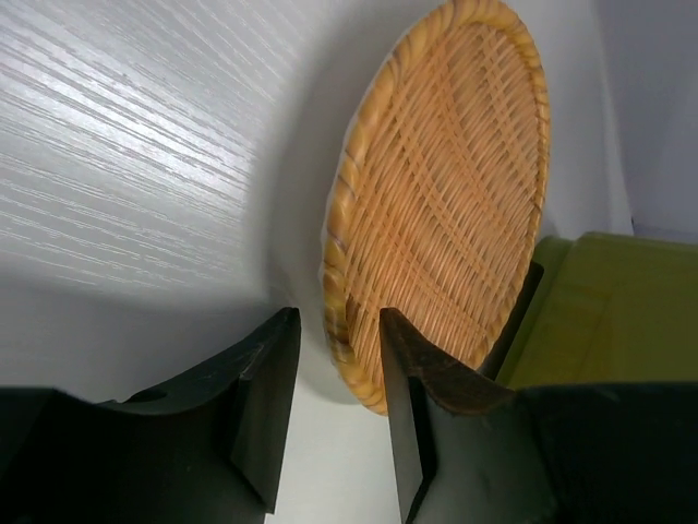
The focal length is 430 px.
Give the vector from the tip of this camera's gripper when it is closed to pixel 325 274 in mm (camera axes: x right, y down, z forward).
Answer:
(-2, -14, -20)

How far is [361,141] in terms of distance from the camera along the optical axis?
0.401 feet

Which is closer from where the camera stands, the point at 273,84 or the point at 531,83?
the point at 273,84

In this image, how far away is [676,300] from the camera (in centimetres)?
24.2

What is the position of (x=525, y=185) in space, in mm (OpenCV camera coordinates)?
(93, -45, 229)

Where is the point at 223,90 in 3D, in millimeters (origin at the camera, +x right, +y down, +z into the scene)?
(-33, -46, 109)

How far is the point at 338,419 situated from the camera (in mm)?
182

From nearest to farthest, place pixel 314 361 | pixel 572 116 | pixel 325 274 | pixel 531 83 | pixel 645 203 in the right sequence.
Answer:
pixel 325 274
pixel 314 361
pixel 531 83
pixel 572 116
pixel 645 203

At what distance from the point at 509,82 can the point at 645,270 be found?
155 mm

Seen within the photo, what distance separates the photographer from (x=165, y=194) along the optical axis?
0.105 meters

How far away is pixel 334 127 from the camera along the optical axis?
141 millimetres

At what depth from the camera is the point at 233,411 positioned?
0.075m

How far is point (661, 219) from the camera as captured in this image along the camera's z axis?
0.604 meters

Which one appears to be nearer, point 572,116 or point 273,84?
point 273,84

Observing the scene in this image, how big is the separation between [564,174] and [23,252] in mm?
343

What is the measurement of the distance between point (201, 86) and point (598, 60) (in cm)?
34.6

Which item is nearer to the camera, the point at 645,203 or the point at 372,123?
the point at 372,123

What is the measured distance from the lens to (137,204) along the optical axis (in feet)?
0.329

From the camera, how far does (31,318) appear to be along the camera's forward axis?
3.52 inches

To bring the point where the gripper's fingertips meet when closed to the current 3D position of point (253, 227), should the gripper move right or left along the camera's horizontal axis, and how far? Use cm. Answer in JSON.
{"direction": "left", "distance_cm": 2.3}

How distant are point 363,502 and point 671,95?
16.69 inches

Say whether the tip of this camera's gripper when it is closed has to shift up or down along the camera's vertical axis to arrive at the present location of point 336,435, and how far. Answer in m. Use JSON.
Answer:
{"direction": "down", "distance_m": 0.056}

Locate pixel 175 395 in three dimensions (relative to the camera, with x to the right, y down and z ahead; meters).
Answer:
(-0.031, 0.022, 0.074)

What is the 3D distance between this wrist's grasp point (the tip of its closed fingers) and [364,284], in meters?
0.015

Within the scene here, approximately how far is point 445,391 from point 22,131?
0.306 feet

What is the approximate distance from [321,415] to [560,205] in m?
0.264

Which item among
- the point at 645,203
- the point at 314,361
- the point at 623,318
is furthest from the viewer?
the point at 645,203
